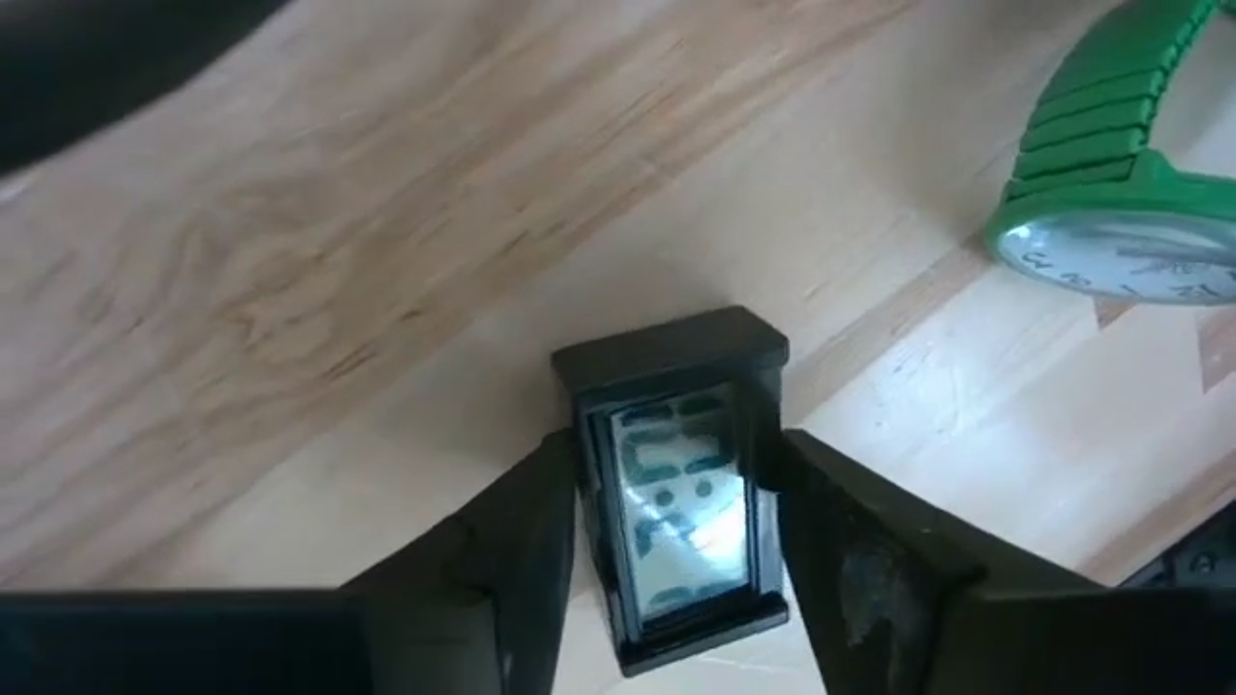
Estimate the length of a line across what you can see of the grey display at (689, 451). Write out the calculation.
Physical size: about 5.1 cm
Opposite edges: (664, 325), (729, 641)
Size in the image = sqrt((729 - 664)^2 + (641 - 325)^2) = 323 px
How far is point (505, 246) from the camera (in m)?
0.083
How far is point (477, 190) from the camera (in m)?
0.079
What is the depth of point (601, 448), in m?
0.085
